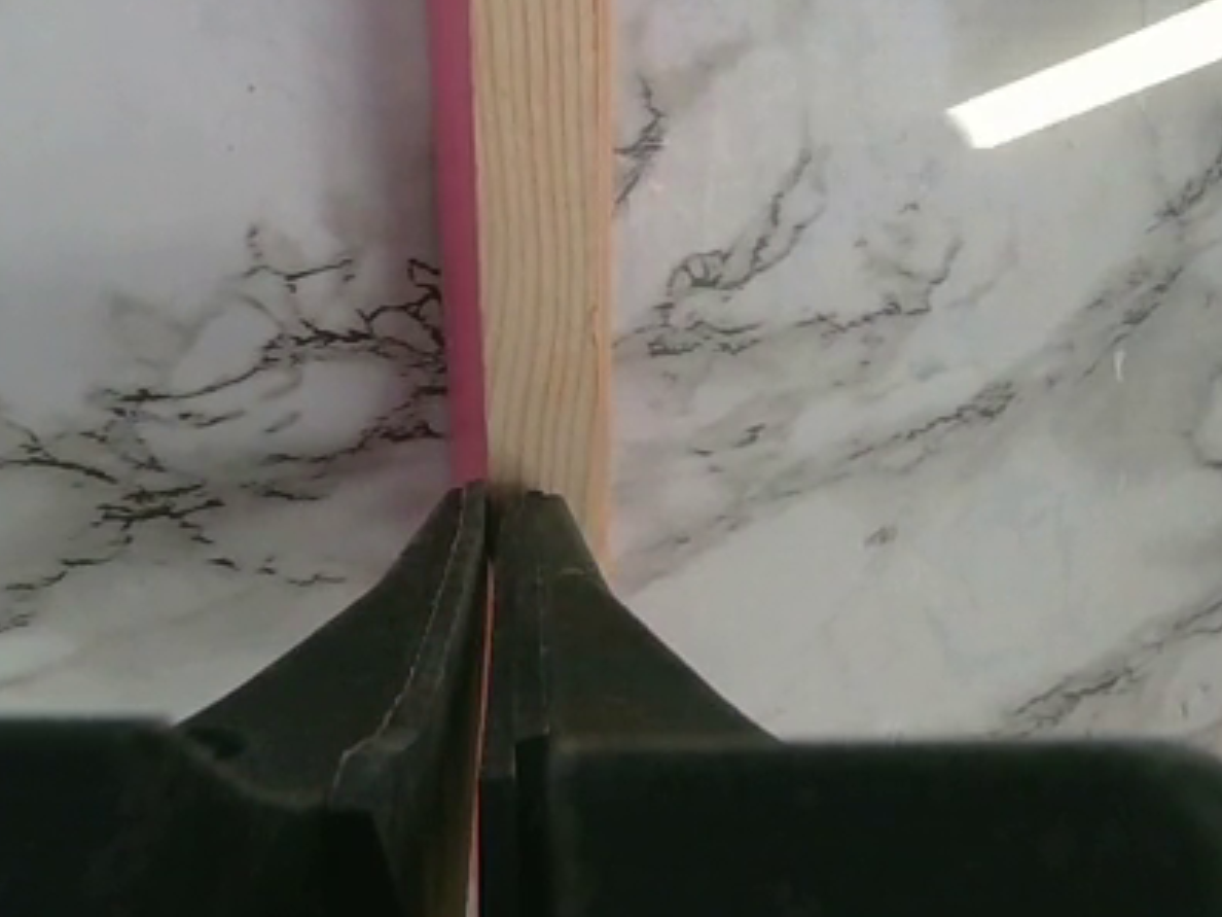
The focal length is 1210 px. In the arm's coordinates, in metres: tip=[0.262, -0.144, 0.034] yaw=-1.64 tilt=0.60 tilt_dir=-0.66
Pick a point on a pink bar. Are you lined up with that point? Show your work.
Pink bar: at (448, 159)
Where the gripper would land if it went straight down: (460, 460)
Error right in the picture ≈ -0.001 m
Error up in the picture ≈ 0.042 m
Picture right, in the arm's axes = (cos(yaw), sin(yaw)) = (cos(-1.64), sin(-1.64)) = (-0.069, -0.998)
Picture up, in the arm's axes = (-sin(yaw), cos(yaw)) = (0.998, -0.069)
Move = error right · picture right + error up · picture up = -0.001 · (-0.069, -0.998) + 0.042 · (0.998, -0.069) = (0.042, -0.002) m
New position = tip + move = (0.262, -0.144) + (0.042, -0.002) = (0.304, -0.146) m
Distance to move = √(0.042² + (-0.002)²) = 0.042 m
Lined up (within 0.02 m)? 0.042 ≥ 0.02, so no
